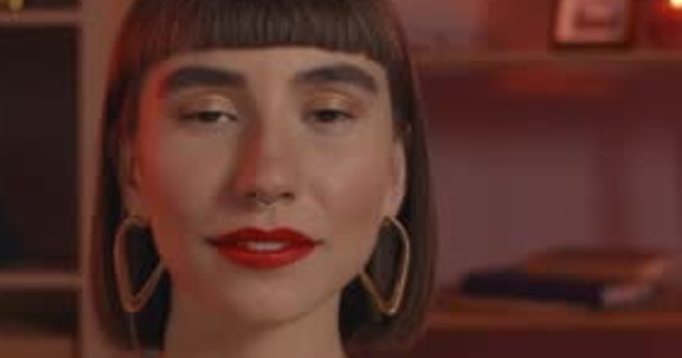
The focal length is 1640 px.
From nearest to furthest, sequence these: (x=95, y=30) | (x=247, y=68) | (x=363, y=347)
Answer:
(x=247, y=68), (x=363, y=347), (x=95, y=30)

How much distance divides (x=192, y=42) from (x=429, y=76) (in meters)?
1.65

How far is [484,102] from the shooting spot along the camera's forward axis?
2667 mm

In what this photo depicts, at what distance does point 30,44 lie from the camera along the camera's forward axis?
8.79 ft

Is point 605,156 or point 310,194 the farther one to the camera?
point 605,156

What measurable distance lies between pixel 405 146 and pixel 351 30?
4.6 inches

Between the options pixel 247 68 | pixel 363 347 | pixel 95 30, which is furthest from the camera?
pixel 95 30

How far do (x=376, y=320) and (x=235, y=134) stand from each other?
0.71 feet

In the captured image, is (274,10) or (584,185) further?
(584,185)

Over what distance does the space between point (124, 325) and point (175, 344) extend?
10cm

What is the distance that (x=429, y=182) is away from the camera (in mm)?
1134

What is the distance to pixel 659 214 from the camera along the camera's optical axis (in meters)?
2.67

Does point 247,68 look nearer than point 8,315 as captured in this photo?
Yes

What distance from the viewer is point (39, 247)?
106 inches

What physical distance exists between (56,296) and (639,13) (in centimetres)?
103

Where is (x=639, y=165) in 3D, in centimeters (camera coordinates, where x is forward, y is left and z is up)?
(266, -48, 2)

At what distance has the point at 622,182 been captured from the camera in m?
2.66

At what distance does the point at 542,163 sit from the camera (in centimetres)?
267

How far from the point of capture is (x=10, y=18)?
2285mm

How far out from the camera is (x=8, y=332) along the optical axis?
2364mm

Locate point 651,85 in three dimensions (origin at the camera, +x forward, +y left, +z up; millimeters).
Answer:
(2663, -494, 148)

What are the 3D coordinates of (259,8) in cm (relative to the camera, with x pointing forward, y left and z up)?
(101, 5, 10)
